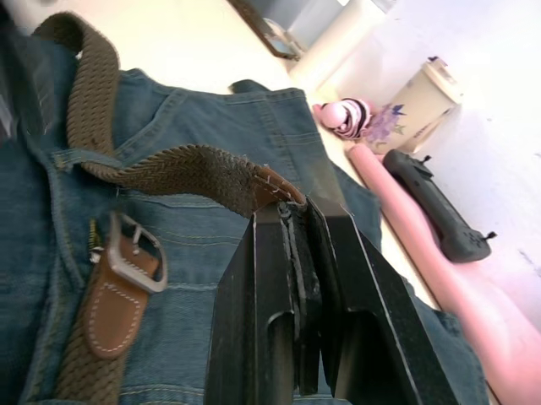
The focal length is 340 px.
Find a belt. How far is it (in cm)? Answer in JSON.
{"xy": [119, 310], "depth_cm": 15.8}
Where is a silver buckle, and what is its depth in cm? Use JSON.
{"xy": [121, 265], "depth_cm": 16.0}
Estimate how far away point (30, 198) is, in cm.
16.4
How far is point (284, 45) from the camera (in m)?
0.707
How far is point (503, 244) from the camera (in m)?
0.526
